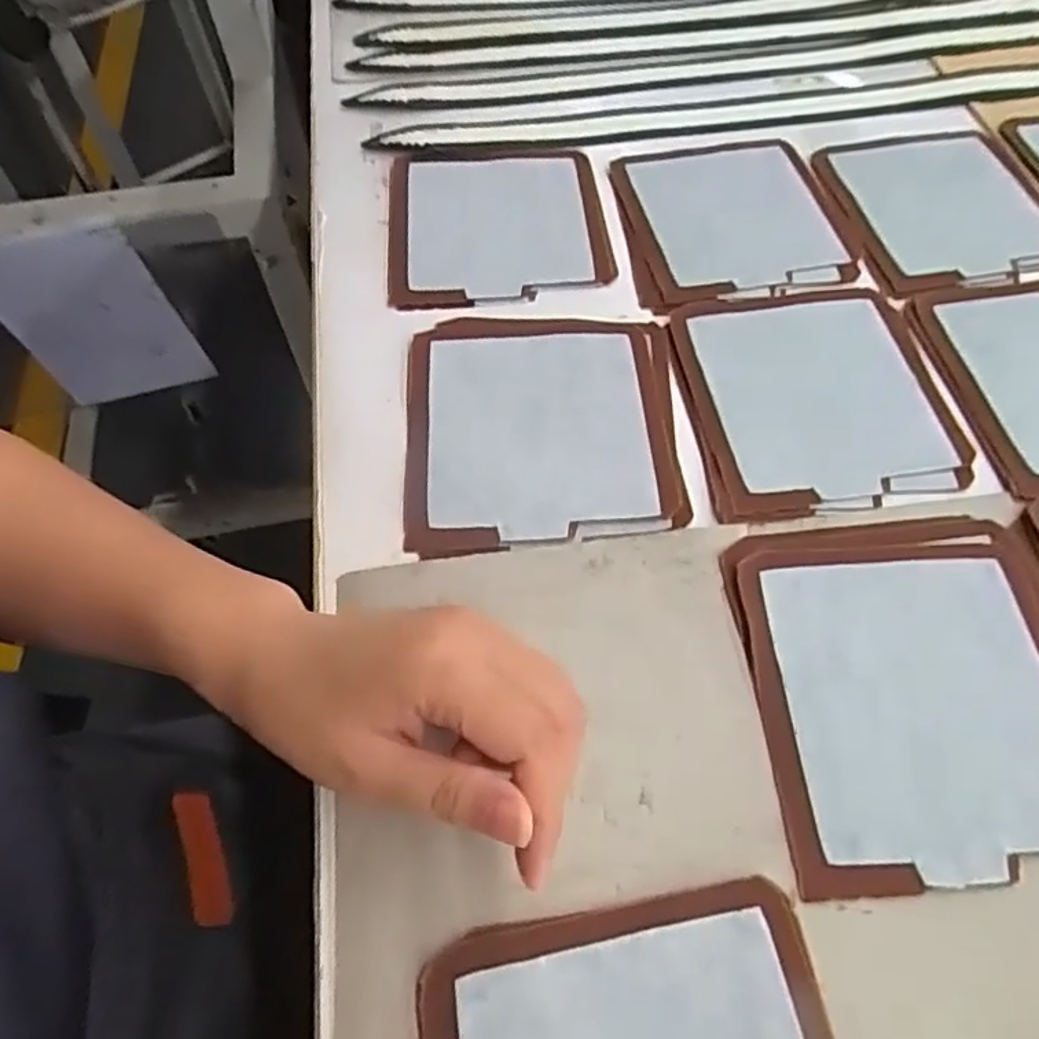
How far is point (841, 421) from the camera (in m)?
0.39
